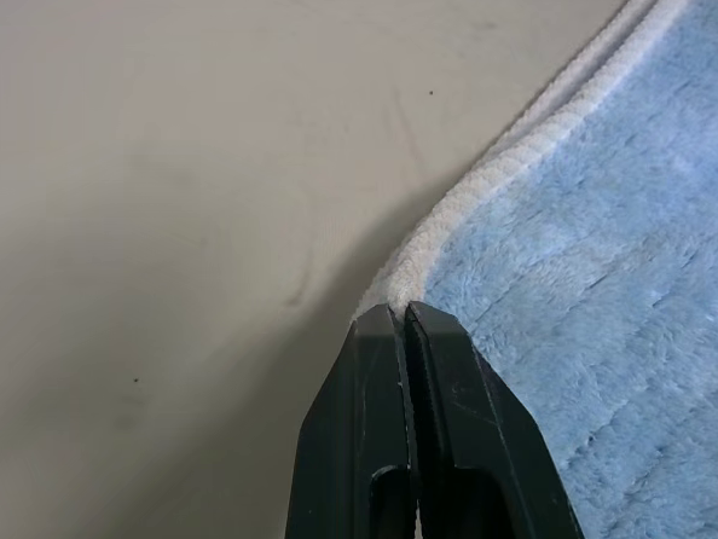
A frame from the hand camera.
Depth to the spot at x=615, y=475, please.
9.4 centimeters
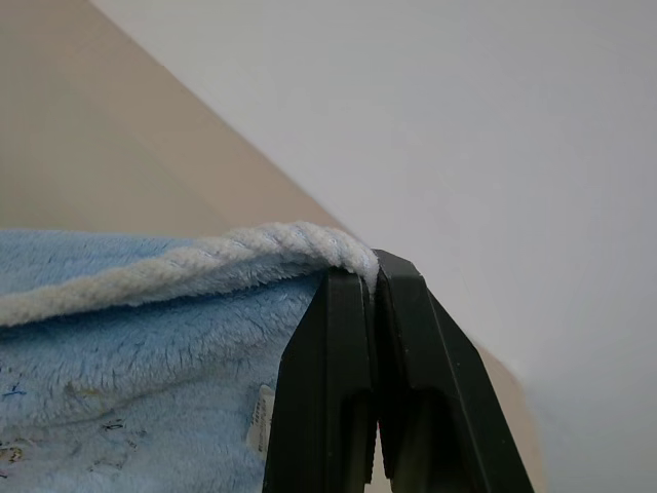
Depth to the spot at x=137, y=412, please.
10.4 centimeters
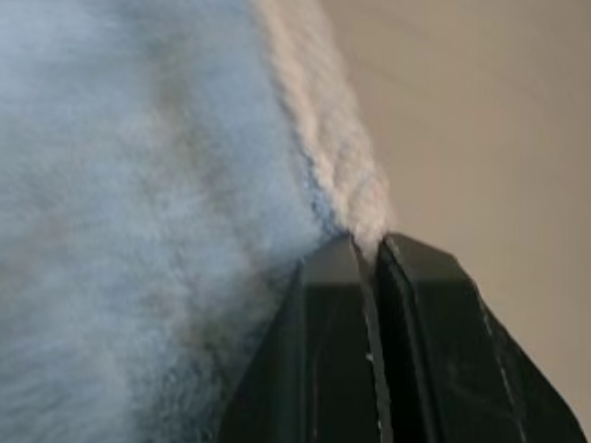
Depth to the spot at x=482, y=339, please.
7.4 centimeters
